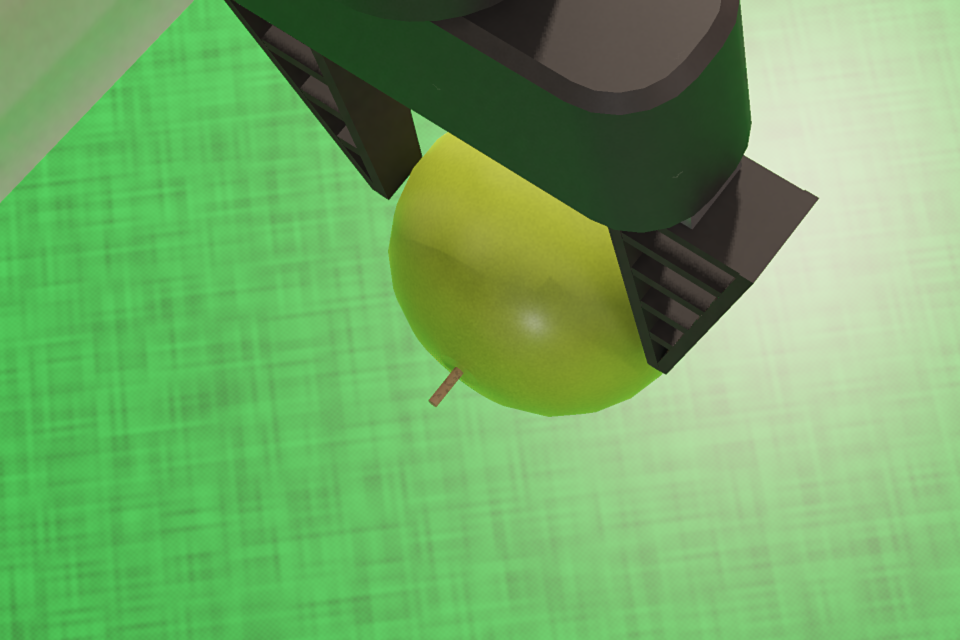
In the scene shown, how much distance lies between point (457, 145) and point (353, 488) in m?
0.21

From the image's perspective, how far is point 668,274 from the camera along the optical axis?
1.791 ft

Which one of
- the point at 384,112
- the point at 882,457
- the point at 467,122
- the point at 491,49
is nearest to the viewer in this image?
the point at 491,49

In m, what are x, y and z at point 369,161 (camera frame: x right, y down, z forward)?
(-0.025, -0.036, 0.610)

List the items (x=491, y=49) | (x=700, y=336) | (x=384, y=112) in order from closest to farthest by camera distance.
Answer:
(x=491, y=49)
(x=700, y=336)
(x=384, y=112)

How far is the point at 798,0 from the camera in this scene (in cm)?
86.8

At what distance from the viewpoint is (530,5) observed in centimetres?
47.1

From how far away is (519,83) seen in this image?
18.56 inches

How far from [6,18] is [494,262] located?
324mm

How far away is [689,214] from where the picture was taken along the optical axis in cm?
50.1

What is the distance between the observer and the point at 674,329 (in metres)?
0.58

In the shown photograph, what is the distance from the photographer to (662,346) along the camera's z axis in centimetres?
59.2

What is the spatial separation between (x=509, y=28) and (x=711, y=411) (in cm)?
34.5

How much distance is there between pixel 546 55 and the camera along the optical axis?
0.47 meters

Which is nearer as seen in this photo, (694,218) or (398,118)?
(694,218)

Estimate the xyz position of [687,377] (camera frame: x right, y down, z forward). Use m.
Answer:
(0.063, 0.017, 0.805)

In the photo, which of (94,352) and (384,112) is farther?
(94,352)

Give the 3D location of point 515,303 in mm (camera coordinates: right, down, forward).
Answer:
(8, -4, 590)

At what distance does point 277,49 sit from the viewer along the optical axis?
1.912 ft

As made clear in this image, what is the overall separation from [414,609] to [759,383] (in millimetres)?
126

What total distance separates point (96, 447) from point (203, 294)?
0.06m

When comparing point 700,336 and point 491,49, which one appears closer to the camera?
point 491,49

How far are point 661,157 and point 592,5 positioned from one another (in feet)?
0.10
